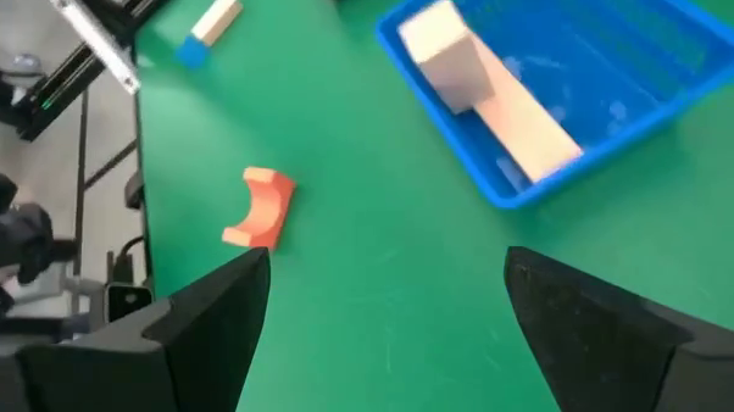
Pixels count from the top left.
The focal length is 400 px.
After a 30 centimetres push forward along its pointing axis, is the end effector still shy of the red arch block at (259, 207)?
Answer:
no
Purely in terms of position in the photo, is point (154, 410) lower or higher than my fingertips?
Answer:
lower
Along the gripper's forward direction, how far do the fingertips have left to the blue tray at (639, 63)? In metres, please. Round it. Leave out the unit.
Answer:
0.12
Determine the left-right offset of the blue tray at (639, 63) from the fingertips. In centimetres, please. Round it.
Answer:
14 to the right
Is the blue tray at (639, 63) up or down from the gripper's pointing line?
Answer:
up
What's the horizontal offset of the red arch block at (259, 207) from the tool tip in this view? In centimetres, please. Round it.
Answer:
8 to the left
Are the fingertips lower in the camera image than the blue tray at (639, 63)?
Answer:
yes
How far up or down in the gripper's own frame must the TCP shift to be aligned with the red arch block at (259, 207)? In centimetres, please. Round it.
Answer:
6 down
